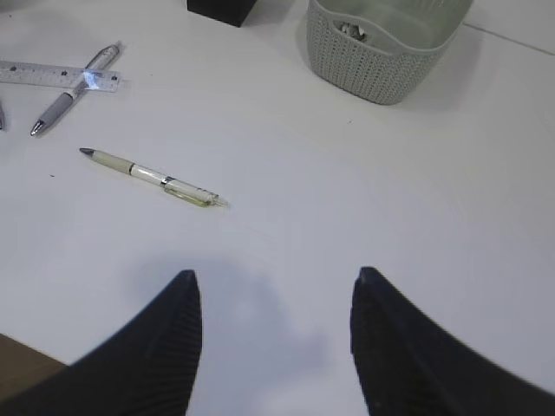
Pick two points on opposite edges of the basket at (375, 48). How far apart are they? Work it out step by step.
Physical span ≈ 14.2 cm
Opposite edges: (309, 52), (443, 52)
Apparent span = 443 - 309 = 134 px
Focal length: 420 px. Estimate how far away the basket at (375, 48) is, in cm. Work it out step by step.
Distance = focal length × physical span / apparent span = 420 × 14.2 / 134 = 44.5 cm
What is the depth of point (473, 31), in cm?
58.2
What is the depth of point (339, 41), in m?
0.435
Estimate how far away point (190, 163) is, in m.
0.418
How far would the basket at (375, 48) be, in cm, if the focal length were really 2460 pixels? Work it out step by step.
Distance = focal length × physical span / apparent span = 2460 × 14.2 / 134 = 260.7 cm
